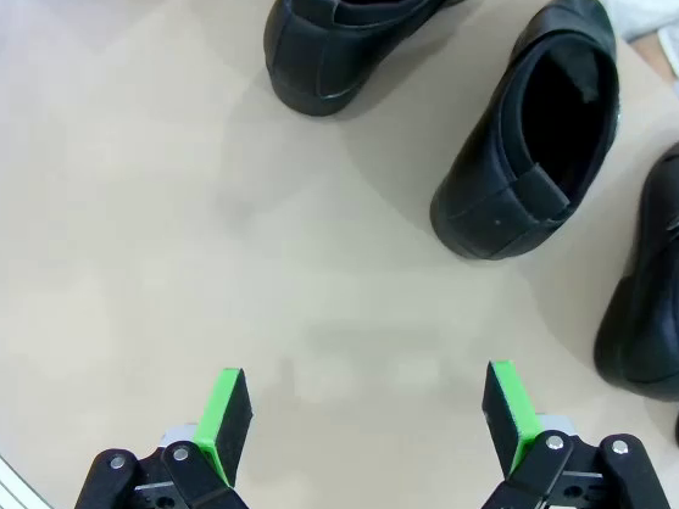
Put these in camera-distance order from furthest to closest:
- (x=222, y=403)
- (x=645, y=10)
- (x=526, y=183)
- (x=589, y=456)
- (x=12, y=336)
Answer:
1. (x=645, y=10)
2. (x=12, y=336)
3. (x=526, y=183)
4. (x=222, y=403)
5. (x=589, y=456)

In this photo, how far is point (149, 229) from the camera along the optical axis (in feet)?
0.843

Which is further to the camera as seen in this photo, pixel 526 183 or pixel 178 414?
pixel 178 414

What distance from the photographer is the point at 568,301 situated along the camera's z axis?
11.01 inches

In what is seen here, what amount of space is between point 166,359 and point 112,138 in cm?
14.8

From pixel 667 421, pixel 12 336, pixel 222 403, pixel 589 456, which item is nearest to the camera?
pixel 589 456

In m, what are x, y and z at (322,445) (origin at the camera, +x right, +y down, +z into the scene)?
(-0.011, 0.115, 0.250)

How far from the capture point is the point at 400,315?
0.266 meters

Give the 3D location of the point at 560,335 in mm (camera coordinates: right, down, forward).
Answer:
(151, 56, 275)

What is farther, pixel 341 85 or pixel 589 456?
pixel 341 85

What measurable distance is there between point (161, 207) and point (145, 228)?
16 mm

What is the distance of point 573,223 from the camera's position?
0.288m

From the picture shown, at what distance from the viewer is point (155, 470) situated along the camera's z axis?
92 millimetres

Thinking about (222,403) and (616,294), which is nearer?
(222,403)

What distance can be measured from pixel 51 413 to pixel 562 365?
1.131 feet

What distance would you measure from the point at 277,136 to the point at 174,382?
0.165 metres

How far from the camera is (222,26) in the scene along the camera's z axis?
0.281 meters

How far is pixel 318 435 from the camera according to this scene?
0.823 feet

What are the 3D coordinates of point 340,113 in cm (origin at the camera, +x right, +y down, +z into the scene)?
(0.0, -9.2, 28.0)

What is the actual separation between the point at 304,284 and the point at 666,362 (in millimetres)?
231

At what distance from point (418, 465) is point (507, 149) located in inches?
7.67

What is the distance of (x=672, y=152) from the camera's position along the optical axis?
29.3cm

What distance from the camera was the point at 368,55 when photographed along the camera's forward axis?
0.726ft
